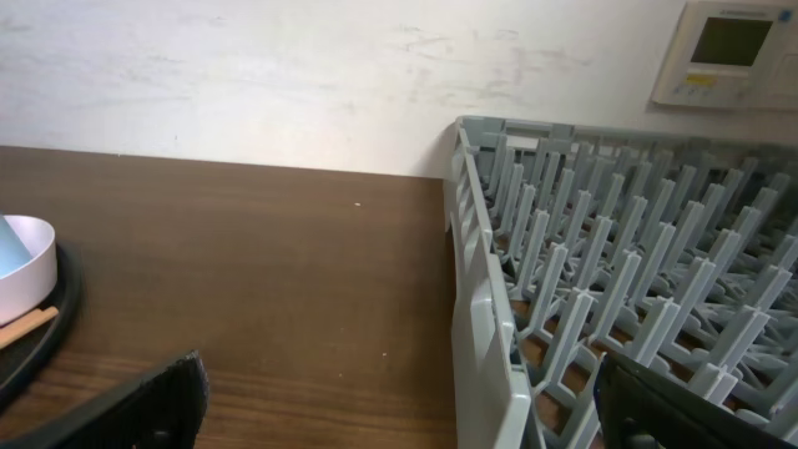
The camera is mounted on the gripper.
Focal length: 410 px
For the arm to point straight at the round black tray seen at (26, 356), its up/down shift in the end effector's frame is 13.6 centimeters down.
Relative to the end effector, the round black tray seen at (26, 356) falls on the left.
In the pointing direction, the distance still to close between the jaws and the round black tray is 15.0 centimeters.
